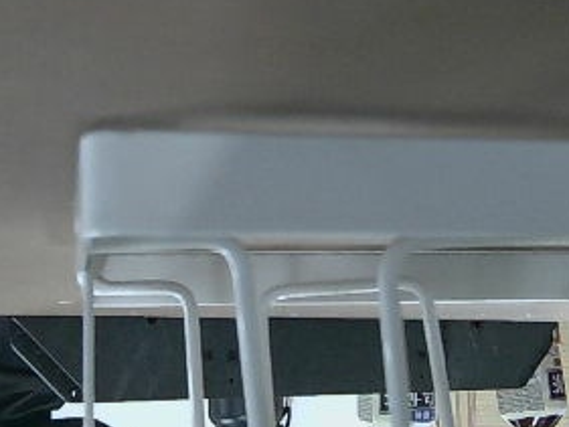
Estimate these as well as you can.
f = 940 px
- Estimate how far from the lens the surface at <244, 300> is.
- Around 14.5 centimeters
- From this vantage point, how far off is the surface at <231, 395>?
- Around 54.1 centimeters
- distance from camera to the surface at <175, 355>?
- Around 52.8 centimeters
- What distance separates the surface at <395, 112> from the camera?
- Around 12.5 centimeters
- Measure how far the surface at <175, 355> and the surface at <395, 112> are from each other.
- Around 42.1 centimeters
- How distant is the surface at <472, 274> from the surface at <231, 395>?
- Around 30.0 centimeters
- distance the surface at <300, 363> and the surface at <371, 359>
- Around 5.3 centimeters
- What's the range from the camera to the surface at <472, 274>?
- Around 26.7 centimeters
